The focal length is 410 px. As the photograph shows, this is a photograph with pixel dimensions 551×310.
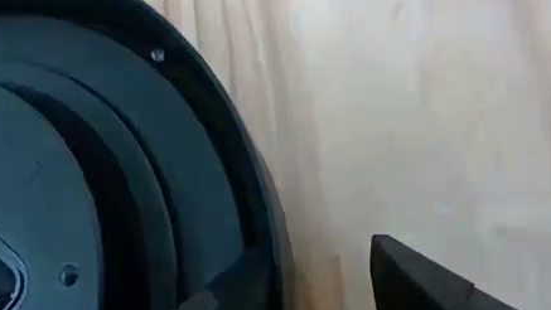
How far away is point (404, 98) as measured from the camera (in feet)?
0.483

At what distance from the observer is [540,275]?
0.405 ft

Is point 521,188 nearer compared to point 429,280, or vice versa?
point 429,280

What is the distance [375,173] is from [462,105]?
0.131ft

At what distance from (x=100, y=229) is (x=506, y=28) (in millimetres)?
152

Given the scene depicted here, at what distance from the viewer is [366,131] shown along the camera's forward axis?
0.476ft

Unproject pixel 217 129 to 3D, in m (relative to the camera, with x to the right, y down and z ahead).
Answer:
(-0.016, -0.007, 0.115)

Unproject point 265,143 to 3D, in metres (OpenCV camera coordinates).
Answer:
(-0.004, -0.004, 0.149)

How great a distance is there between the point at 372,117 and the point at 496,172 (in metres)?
0.046

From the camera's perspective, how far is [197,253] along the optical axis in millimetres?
106

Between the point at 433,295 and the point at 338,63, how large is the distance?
4.11 inches

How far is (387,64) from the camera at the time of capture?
0.152 meters

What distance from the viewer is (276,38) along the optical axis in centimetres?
16.1

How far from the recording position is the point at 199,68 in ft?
0.375

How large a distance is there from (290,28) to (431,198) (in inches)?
3.29

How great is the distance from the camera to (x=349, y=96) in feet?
0.493

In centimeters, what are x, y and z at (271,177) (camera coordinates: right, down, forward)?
(-0.1, 0.8, 14.3)

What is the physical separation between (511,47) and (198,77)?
0.372 ft

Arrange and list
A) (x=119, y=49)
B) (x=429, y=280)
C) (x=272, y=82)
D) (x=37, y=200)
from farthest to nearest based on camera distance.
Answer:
(x=272, y=82) > (x=119, y=49) > (x=37, y=200) > (x=429, y=280)

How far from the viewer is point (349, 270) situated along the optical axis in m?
0.131

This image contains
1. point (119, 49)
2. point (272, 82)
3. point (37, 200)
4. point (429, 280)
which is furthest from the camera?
point (272, 82)

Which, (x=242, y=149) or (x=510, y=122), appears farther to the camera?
(x=510, y=122)

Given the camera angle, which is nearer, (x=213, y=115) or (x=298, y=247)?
(x=213, y=115)
